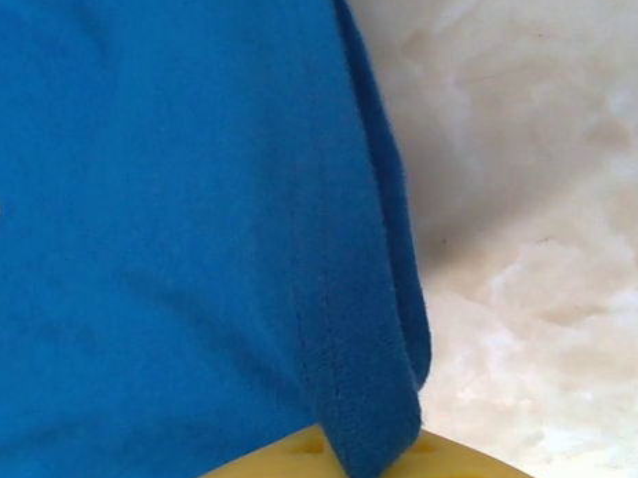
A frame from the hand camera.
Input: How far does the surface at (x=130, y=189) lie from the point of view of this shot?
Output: roughly 24.8 cm
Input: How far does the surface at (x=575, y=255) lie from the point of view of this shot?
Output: roughly 18.4 cm
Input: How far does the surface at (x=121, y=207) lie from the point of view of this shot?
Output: roughly 25.1 cm
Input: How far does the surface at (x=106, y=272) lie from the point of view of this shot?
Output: roughly 25.7 cm
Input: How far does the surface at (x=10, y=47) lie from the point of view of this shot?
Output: roughly 27.5 cm
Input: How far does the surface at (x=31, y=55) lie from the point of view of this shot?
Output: roughly 27.0 cm
